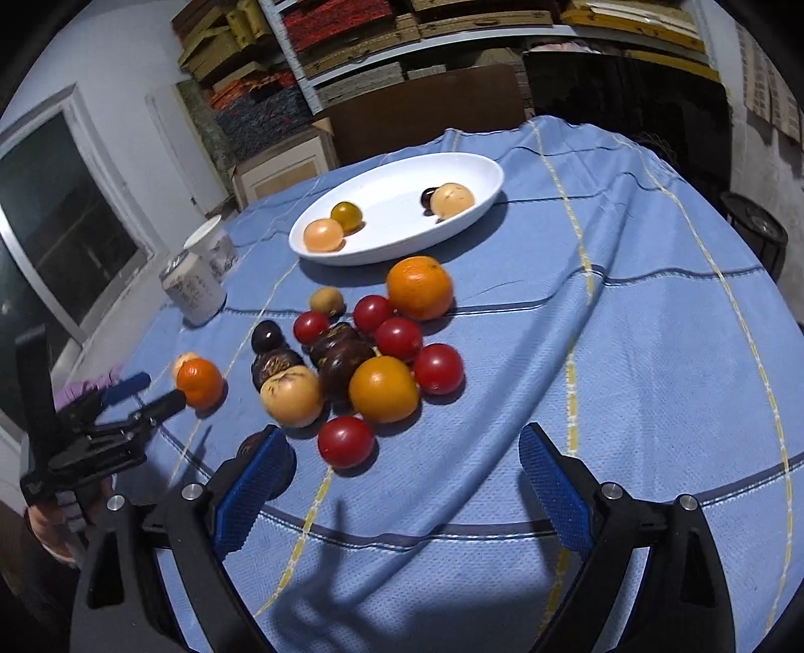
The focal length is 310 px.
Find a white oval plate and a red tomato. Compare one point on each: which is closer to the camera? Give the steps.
White oval plate: at (382, 249), depth ≈ 24.7 cm
Red tomato: at (344, 440), depth ≈ 15.4 cm
Depths: 15.4 < 24.7
Closer to the camera: red tomato
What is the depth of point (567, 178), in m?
0.310
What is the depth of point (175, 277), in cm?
29.3
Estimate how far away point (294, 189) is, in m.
0.634
